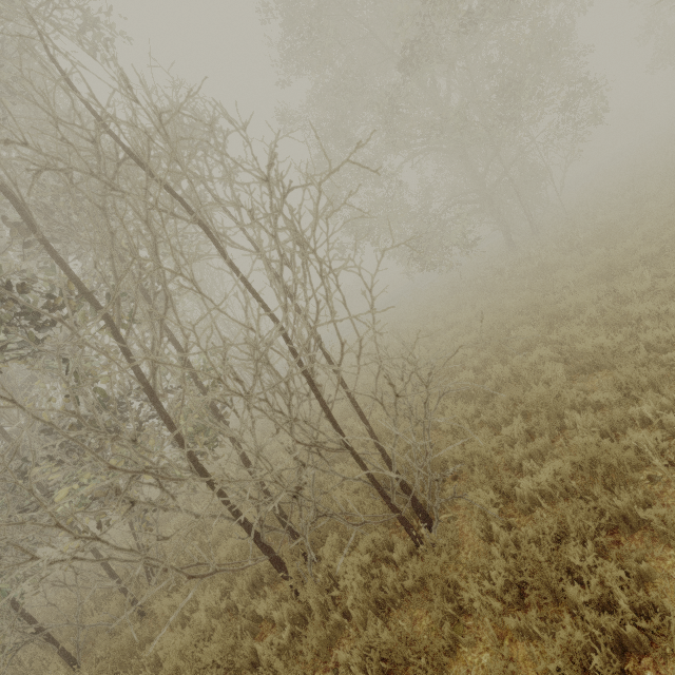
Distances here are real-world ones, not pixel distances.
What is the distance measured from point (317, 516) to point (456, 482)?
2657 millimetres

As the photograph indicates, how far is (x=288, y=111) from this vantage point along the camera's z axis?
14.2m

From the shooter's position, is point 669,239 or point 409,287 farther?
point 409,287

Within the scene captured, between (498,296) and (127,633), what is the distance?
41.3 feet

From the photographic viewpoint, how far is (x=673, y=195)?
9.80m

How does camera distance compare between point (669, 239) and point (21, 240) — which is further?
point (669, 239)

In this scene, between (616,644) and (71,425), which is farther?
(71,425)

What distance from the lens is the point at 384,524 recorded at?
204 inches

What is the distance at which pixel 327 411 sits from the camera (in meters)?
4.17

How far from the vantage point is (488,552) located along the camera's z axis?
378cm

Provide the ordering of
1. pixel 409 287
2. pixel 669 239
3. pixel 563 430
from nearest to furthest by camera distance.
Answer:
pixel 563 430 < pixel 669 239 < pixel 409 287

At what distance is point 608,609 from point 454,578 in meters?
1.26

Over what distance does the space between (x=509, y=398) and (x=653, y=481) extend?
2.64 meters

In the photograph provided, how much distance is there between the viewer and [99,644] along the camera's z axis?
601cm

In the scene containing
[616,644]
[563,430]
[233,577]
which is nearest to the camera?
[616,644]

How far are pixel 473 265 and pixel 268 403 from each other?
17.4 metres

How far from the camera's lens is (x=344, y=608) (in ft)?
13.7

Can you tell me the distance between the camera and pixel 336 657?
3768 millimetres

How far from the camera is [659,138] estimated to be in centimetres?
2111

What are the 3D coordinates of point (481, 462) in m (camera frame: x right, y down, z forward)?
(2.05, 1.78, 4.80)

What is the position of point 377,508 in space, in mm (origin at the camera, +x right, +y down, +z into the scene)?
(596, 2581, 5082)

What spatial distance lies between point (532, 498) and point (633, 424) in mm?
1610

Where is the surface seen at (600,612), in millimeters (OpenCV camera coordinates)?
(2210, 2307, 2834)
